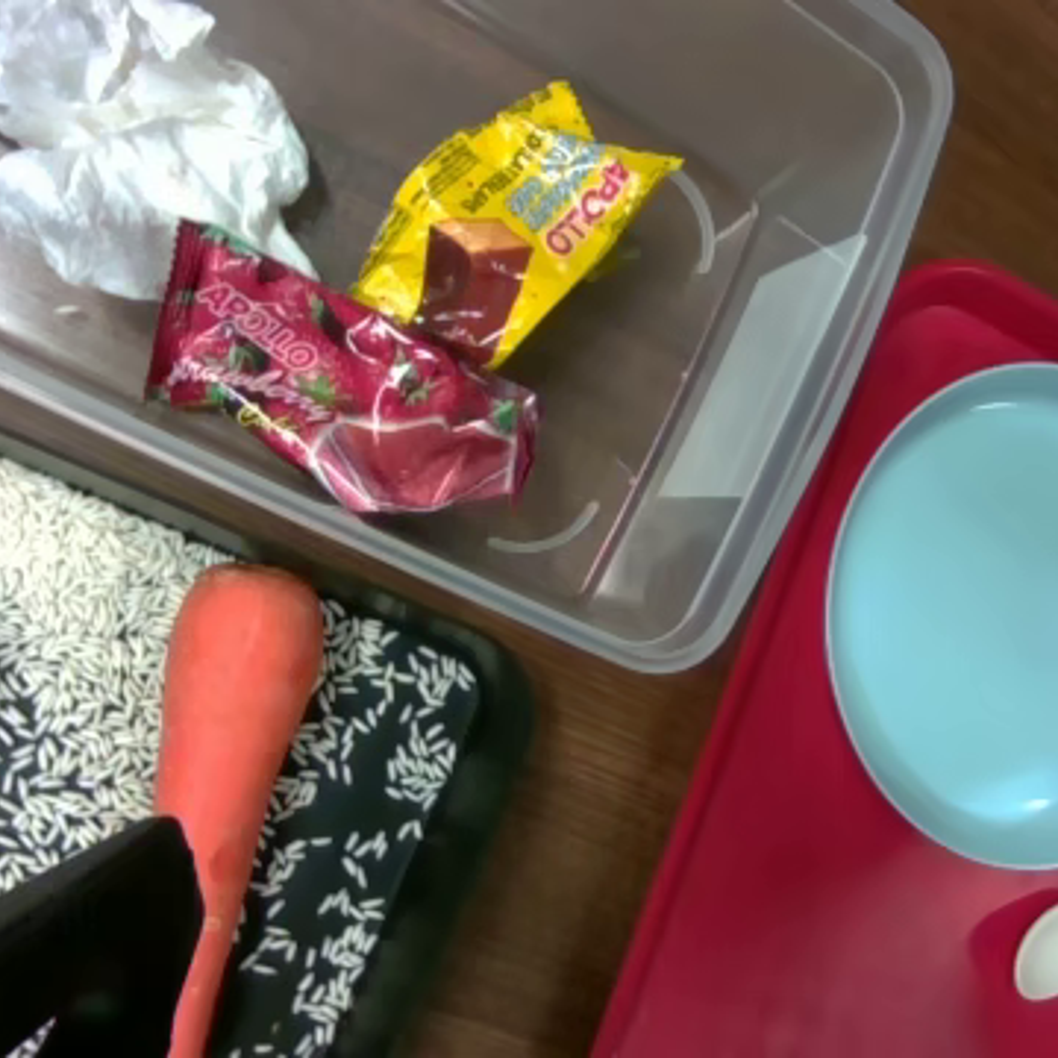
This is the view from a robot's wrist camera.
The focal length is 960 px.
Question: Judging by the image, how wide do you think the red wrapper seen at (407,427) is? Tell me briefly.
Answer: The real-world width of the red wrapper seen at (407,427) is close to 0.049 m.

